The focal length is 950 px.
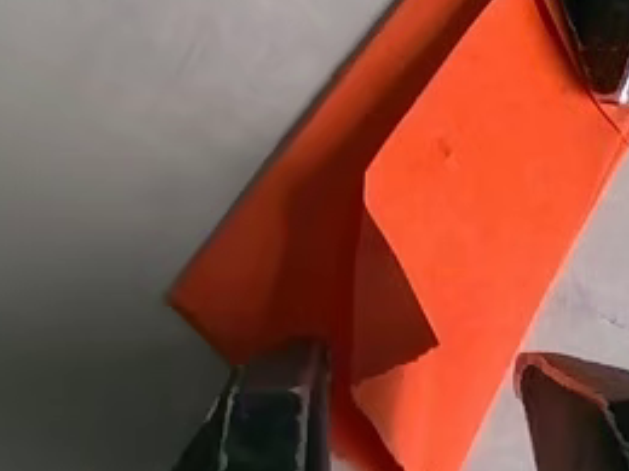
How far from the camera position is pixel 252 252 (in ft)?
0.374

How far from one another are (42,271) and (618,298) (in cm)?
8.8

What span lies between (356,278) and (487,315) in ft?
0.068

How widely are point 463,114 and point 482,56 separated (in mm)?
11

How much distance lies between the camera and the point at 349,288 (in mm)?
120

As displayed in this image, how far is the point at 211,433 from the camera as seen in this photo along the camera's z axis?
7.9cm

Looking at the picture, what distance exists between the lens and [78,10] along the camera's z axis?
0.111 meters

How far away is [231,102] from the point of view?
119 millimetres

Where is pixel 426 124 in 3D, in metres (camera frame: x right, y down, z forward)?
(0.016, -0.015, 0.131)

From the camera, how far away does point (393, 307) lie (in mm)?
118

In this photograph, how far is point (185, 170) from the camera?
0.370 feet

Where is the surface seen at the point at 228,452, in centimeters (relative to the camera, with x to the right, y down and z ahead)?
(-0.7, 1.7, 7.6)

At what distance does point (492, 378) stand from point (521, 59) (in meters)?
0.051

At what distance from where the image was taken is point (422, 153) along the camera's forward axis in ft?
0.424

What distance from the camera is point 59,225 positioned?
0.336 ft

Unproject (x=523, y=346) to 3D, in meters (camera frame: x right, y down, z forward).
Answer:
(0.029, 0.016, 0.130)

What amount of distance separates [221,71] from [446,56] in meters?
0.038

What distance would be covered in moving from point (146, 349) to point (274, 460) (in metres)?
0.034
